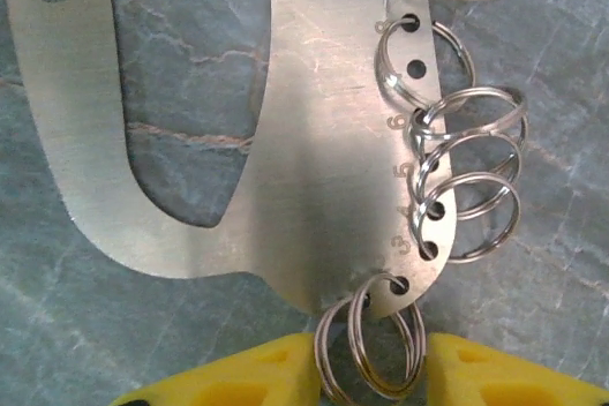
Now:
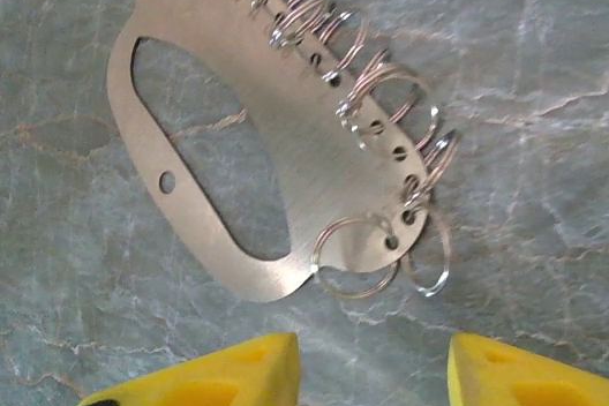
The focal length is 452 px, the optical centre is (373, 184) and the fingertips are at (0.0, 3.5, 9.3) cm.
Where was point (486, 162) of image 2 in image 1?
[565, 324]
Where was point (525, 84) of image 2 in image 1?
out of view
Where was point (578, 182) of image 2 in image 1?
out of view
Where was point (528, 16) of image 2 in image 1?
out of view
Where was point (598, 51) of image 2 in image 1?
out of view
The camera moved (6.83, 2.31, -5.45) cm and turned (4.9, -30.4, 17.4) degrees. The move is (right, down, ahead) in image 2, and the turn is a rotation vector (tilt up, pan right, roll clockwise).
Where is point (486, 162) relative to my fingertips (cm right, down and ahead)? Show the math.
Match in image 1: (565, 324)
Lens distortion: small
With the camera's turn undone = (565, 324) rotated by (-4.9, 30.4, -17.4) degrees = (1075, 308)
Shift in x = 1075 − 486 = 589 px
Pixels from centre = 1075 − 373 = 702 px
Depth = (focal length × move right − pixels from centre × move ahead) ÷ shift = (452 × 6.83 − 702 × (-5.45)) ÷ 589 = (3087.16 − (-3825.9)) ÷ 589 = 6913.06 ÷ 589 = 11.7 cm
Right of the camera = (x − centre x) × depth ÷ focal length = (486 − 373) × 11.7 ÷ 452 = 2.9 cm
Down from the camera = (y − centre y) × depth ÷ focal length = (162 − 184) × 11.7 ÷ 452 = -0.6 cm
Offset = (right, down, depth) − fingertips = (2.9, -0.6, 11.7) − (0.0, 3.5, 9.3) = (2.9, -4.1, 2.4) cm
Is that point where the fingertips would close? no
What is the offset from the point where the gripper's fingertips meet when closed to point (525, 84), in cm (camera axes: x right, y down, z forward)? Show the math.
Match in image 1: out of view, so can't triangulate
Depth ≈ 11.4 cm
Right of the camera = (x − centre x) × depth ÷ focal length = (525 − 373) × 11.4 ÷ 452 = 3.8 cm
Down from the camera = (y − centre y) × depth ÷ focal length = (84 − 184) × 11.4 ÷ 452 = -2.5 cm
Offset = (right, down, depth) − fingertips = (3.8, -2.5, 11.4) − (0.0, 3.5, 9.3) = (3.8, -6.0, 2.1) cm
Is that point where the fingertips would close? no
